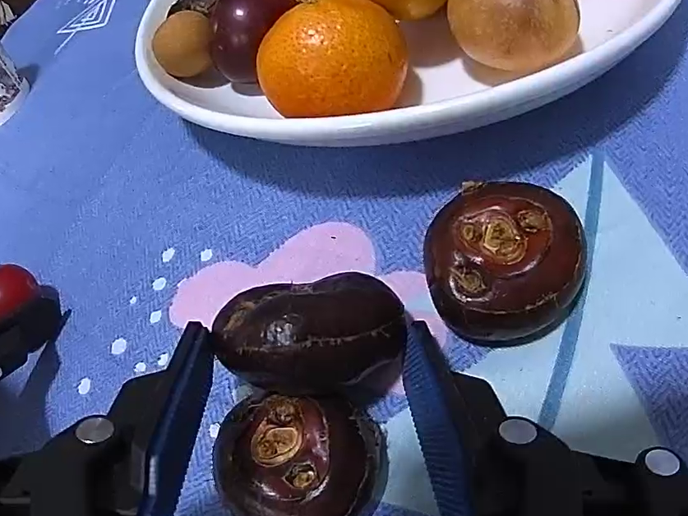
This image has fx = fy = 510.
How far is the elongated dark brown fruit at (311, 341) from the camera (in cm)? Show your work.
Actual size ≈ 2.6 cm
Edge pixels: (302, 283), (320, 393)
Size in the image = √((320 − 302)² + (393 − 283)²) = 111 px
Distance = focal length × actual size ÷ size in the image = 510 × 2.6 ÷ 111 = 11.9 cm
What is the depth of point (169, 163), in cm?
21.4
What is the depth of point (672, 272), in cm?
11.0
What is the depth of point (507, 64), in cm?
14.4
